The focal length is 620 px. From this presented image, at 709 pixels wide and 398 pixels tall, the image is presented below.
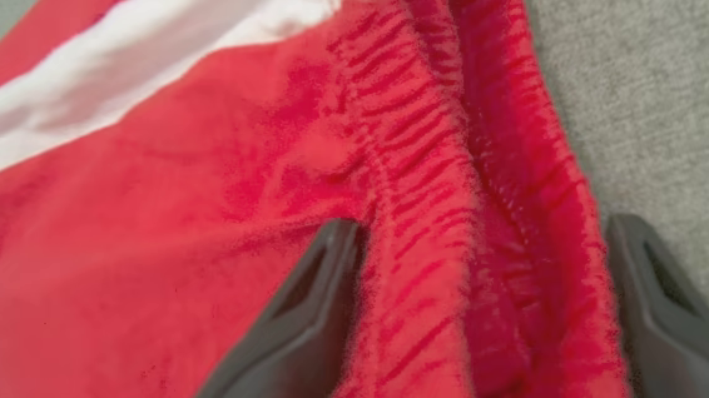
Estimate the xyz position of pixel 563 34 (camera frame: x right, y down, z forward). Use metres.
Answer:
(0.037, -0.030, 0.105)

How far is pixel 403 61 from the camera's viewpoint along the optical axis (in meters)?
0.093

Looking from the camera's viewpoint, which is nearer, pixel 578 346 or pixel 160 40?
pixel 578 346

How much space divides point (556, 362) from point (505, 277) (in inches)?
0.59

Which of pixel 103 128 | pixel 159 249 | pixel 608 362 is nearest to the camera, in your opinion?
pixel 608 362

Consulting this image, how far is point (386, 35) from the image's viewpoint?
9.3 cm

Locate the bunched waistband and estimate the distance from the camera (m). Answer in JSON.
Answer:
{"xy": [472, 324], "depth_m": 0.087}

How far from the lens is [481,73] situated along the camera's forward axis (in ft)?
0.354

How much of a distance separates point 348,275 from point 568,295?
3.3 centimetres

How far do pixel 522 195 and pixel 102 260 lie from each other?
0.089 metres

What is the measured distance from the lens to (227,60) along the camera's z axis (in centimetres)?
12.2

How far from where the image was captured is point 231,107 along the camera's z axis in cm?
12.2

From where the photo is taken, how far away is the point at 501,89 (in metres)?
0.105

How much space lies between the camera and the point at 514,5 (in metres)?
0.107

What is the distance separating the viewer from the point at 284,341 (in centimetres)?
8.2

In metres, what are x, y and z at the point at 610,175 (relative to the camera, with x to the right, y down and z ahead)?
(0.041, -0.004, 0.093)

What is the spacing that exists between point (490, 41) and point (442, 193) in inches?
1.39

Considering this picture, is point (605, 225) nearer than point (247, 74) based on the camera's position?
Yes
